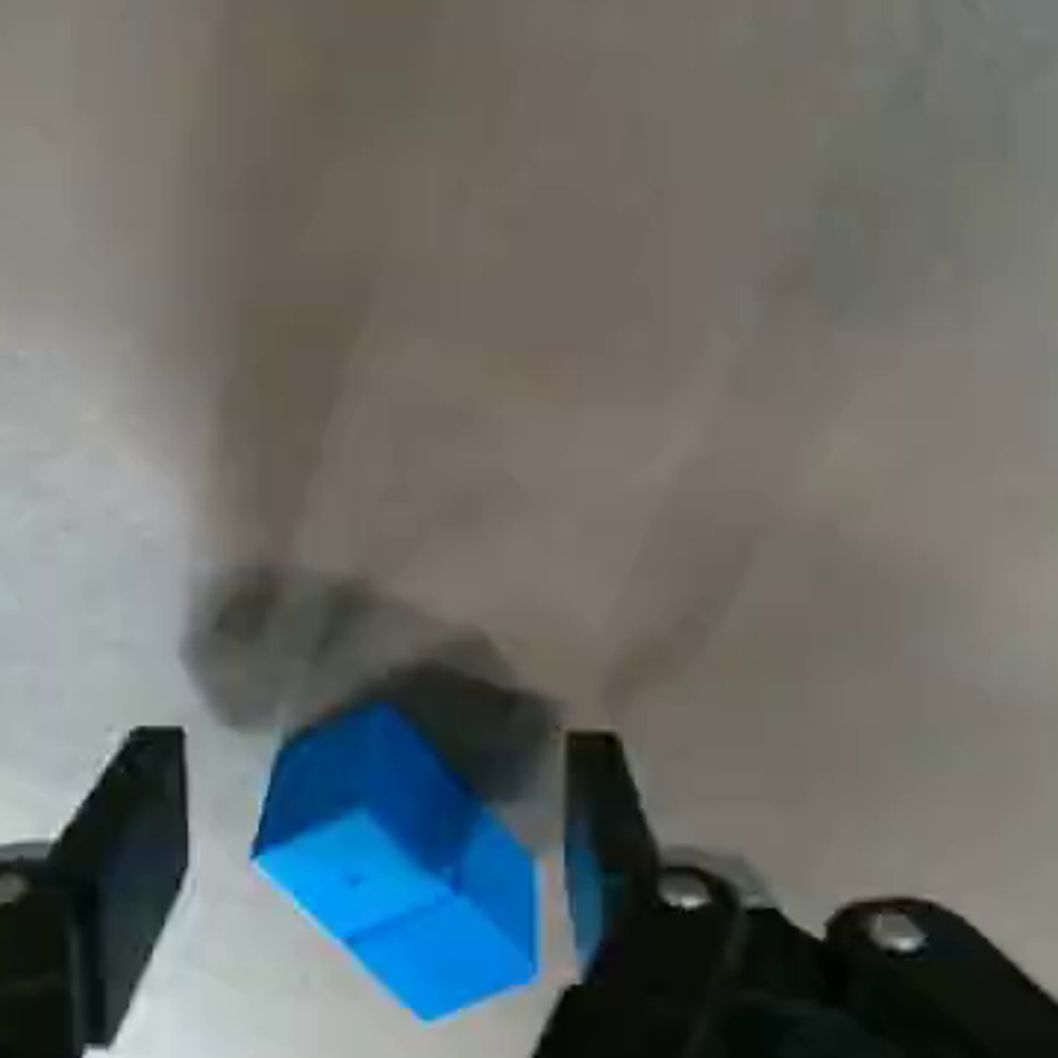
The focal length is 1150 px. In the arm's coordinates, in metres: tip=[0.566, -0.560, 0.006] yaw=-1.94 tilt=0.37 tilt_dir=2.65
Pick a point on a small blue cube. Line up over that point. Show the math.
Small blue cube: at (389, 853)
Where the gripper would land: (379, 782)
Offset right in the image ≈ 0.002 m
Offset up in the image ≈ 0.003 m
Image right, in the arm's axes = (cos(yaw), sin(yaw)) = (cos(-1.94), sin(-1.94)) = (-0.361, -0.933)
Image up, in the arm's axes = (-sin(yaw), cos(yaw)) = (0.933, -0.361)
Move = offset right · image right + offset up · image up = 0.002 · (-0.361, -0.933) + 0.003 · (0.933, -0.361) = (0.002, -0.003) m
New position = tip + move = (0.566, -0.560) + (0.002, -0.003) = (0.568, -0.563) m
Distance to move = √(0.002² + (-0.003)²) = 0.004 m
Already lined up (within 0.02 m)? 0.004 < 0.02, so yes
